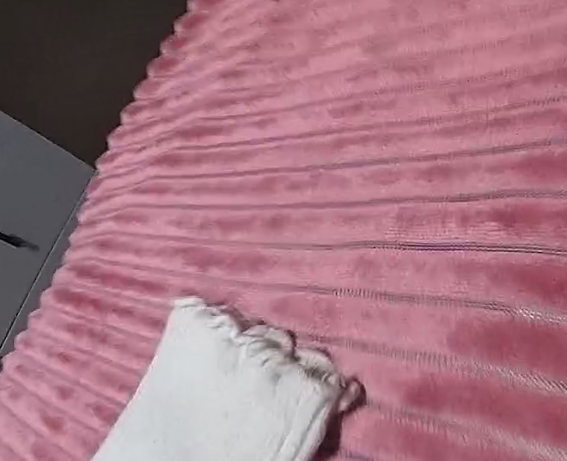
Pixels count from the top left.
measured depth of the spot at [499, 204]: 0.138 m
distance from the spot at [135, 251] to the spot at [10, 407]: 0.091 m
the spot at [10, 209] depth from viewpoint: 1.055 m
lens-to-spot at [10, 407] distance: 0.250 m
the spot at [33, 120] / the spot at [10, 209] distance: 0.446 m
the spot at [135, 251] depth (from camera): 0.237 m
